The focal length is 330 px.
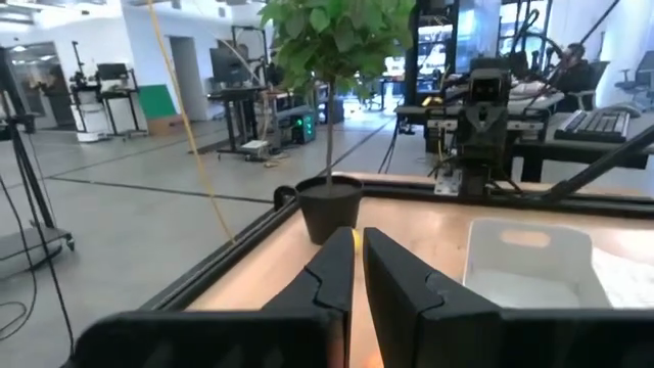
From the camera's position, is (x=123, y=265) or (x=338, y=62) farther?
(x=123, y=265)

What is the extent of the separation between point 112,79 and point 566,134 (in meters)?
6.75

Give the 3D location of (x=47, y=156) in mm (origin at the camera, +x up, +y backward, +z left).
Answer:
(472, -5077, 4378)

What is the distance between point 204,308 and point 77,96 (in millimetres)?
6795

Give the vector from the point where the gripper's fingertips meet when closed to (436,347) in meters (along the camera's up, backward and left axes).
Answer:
(-0.007, 0.056, -0.007)

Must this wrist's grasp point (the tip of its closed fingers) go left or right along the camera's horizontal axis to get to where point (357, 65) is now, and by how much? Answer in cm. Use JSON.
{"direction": "right", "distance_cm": 2.9}

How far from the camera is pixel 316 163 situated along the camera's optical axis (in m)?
4.24

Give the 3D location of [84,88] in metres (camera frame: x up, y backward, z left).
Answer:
(1.680, -5.558, 4.166)

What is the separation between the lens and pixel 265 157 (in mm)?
4447

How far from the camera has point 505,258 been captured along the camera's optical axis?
46.2cm

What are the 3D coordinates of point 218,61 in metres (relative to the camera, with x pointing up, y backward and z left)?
(1.646, -4.320, 1.462)

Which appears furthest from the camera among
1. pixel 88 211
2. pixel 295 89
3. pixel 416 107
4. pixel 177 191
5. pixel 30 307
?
pixel 177 191

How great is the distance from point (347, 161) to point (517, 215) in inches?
132.69

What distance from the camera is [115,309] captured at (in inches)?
68.97

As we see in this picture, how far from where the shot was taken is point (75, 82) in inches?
218.50

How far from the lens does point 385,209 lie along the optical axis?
2.370 ft

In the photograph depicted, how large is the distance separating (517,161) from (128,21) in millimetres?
6770

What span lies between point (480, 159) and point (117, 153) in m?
5.86

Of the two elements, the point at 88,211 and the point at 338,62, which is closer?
the point at 338,62

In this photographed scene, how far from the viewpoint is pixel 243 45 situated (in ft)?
15.72

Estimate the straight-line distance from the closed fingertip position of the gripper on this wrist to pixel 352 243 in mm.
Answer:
20

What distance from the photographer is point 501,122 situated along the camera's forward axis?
524mm

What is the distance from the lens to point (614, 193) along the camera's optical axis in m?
0.69

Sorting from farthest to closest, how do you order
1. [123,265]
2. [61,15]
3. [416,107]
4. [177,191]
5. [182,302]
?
[61,15], [177,191], [123,265], [416,107], [182,302]

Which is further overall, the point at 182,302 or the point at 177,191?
the point at 177,191

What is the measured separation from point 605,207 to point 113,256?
8.733ft

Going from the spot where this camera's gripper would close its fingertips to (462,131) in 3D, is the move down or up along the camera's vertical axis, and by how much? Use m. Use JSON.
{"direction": "up", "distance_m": 0.112}
